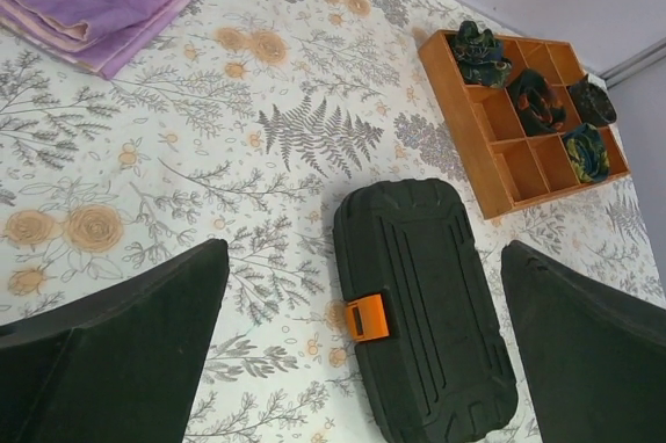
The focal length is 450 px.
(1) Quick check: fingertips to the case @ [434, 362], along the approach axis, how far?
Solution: about 5.6 cm
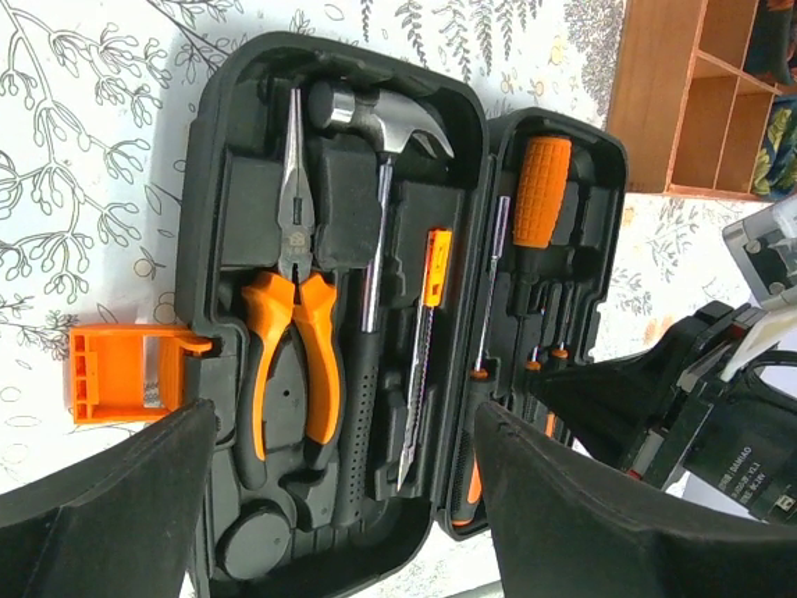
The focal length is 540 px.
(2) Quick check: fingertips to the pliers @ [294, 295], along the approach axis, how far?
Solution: about 7.6 cm
